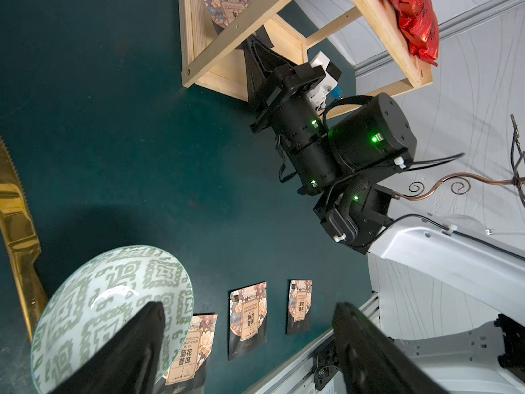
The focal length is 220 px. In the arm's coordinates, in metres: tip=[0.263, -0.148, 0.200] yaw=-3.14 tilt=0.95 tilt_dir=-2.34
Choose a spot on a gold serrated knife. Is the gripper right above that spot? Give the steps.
Gold serrated knife: at (3, 191)
Going straight down, the gripper lands at: (129, 265)
Gap right in the picture: about -0.092 m
Gap up in the picture: about 0.062 m
Picture right, in the arm's axes = (cos(yaw), sin(yaw)) = (cos(-3.14), sin(-3.14)) = (-1.000, -0.002)
Picture up, in the arm's axes = (-sin(yaw), cos(yaw)) = (0.002, -1.000)
Move = gap right * picture right + gap up * picture up = -0.092 * (-1.000, -0.002) + 0.062 * (0.002, -1.000) = (0.092, -0.062) m
New position = tip + move = (0.263, -0.148) + (0.092, -0.062) = (0.355, -0.210) m
Distance to move = sqrt(0.092^2 + (-0.062)^2) = 0.111 m
Lined up (within 0.02 m)? 0.111 >= 0.02, so no
